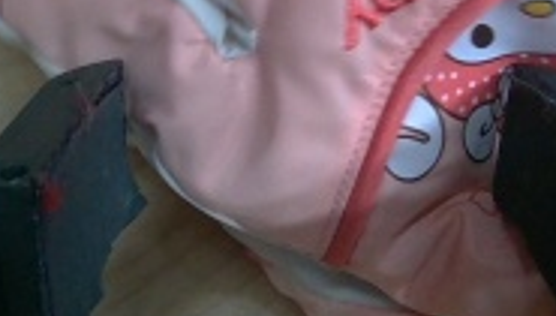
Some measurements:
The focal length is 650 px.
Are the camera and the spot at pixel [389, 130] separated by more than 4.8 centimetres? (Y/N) Y.
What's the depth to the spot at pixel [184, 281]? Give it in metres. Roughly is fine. About 0.13 metres.
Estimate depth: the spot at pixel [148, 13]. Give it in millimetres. About 85 millimetres.
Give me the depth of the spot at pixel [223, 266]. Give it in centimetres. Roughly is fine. About 13 centimetres.
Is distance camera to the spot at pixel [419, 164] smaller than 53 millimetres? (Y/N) N.
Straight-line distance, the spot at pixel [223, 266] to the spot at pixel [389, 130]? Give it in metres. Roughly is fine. About 0.06 metres.
